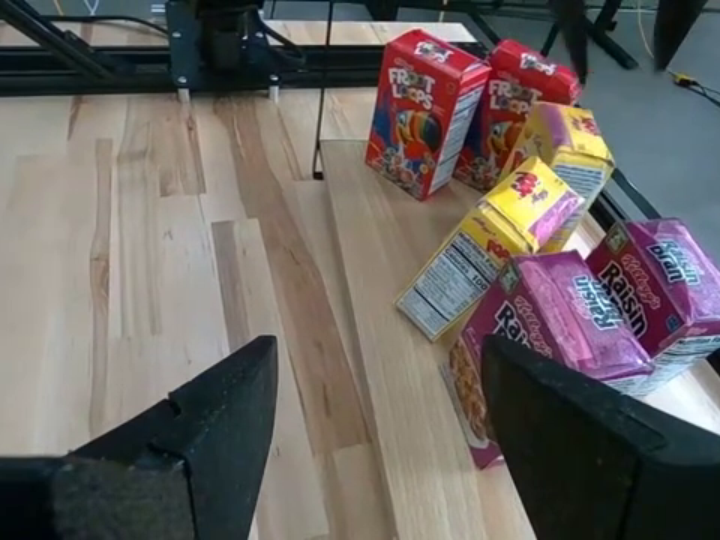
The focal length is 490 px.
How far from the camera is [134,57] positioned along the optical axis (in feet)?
1.895

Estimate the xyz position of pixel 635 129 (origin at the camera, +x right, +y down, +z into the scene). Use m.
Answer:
(1.357, -0.693, 2.455)

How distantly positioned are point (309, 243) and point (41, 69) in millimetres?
386

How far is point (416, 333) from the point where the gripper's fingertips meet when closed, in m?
0.251

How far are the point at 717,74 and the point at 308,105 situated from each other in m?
3.319

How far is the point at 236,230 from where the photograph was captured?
45.0cm

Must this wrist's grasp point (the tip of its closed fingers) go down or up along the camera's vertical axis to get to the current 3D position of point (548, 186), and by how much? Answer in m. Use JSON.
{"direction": "up", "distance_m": 0.067}

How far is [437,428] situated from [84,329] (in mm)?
270

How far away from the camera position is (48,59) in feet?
1.786

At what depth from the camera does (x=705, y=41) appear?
3.236m

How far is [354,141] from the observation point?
49.0 centimetres

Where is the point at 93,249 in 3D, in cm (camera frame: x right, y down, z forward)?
(-23.0, -1.7, 40.9)

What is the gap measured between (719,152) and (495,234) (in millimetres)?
2788

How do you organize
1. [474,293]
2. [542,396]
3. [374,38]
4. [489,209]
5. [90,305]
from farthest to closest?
[374,38]
[90,305]
[474,293]
[489,209]
[542,396]

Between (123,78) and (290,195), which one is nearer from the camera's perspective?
(290,195)

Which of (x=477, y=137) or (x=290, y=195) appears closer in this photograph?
(x=477, y=137)

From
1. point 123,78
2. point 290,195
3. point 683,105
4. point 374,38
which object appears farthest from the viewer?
point 683,105

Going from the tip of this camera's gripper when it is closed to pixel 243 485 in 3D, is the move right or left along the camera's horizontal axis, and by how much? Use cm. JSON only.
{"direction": "left", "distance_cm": 2.5}

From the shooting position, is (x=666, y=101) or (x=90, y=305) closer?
(x=90, y=305)

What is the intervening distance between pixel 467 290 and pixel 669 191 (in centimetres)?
228.0

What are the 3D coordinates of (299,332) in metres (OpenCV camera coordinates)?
(-0.049, 0.050, 0.393)

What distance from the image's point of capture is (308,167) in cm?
52.5

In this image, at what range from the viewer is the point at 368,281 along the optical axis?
0.381m

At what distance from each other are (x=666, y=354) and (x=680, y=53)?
361.5 centimetres

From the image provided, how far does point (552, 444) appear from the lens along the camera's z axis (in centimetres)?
7.8

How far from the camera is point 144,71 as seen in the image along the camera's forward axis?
561 millimetres

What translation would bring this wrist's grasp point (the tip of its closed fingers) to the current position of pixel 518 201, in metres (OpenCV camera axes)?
(0.080, -0.056, 0.160)
